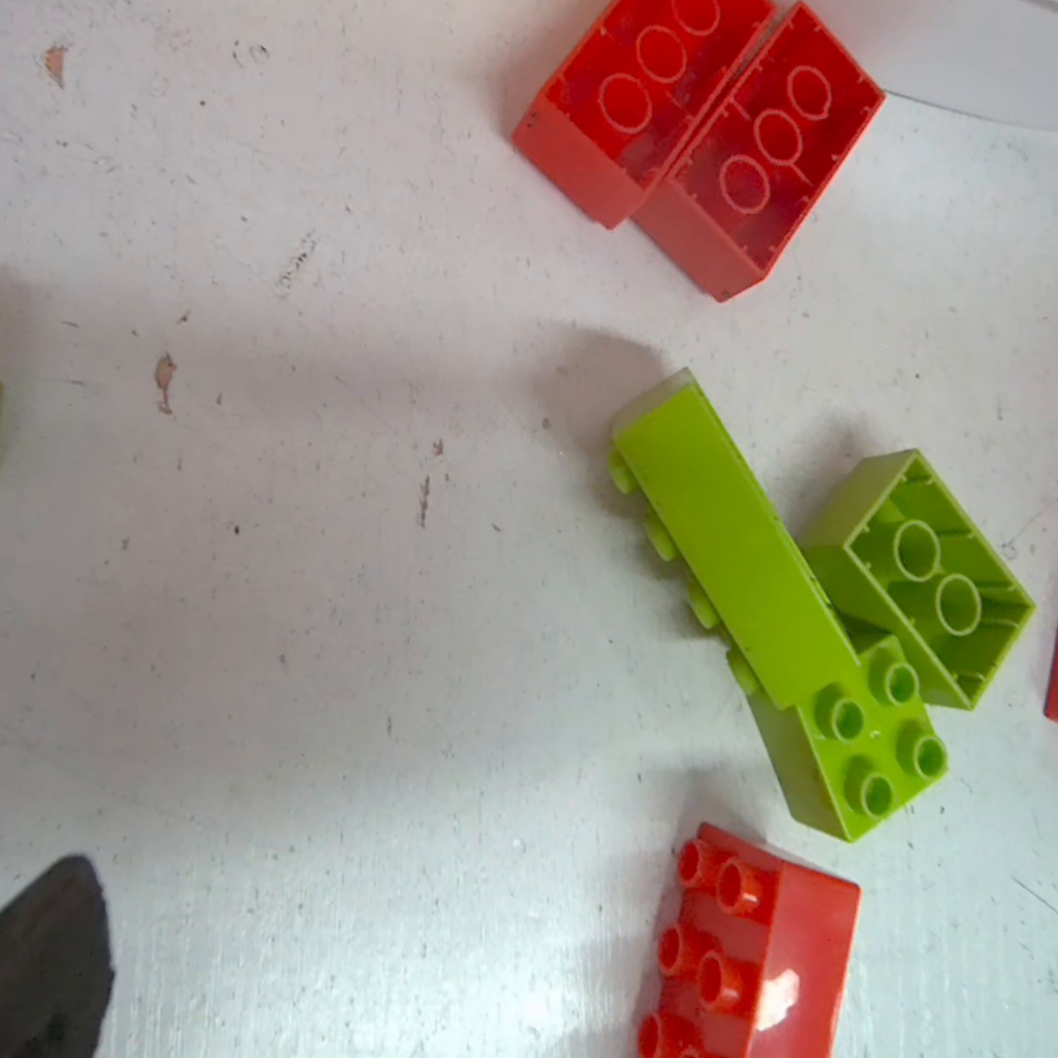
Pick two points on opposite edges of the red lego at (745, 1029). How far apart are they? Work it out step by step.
Actual size ~ 3.5 cm
Edges: (656, 1010), (830, 1048)
Apparent size = sqrt((830 - 656)**2 + (1048 - 1010)**2) = 178 px
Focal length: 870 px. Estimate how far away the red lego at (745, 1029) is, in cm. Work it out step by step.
Distance from the camera = focal length * actual size / apparent size = 870 * 3.5 / 178 = 17.1 cm
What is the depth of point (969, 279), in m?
0.250
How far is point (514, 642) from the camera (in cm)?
18.7
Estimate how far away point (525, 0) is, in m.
0.214
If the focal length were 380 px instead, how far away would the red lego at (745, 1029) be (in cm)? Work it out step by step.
Distance from the camera = focal length * actual size / apparent size = 380 * 3.5 / 178 = 7.5 cm
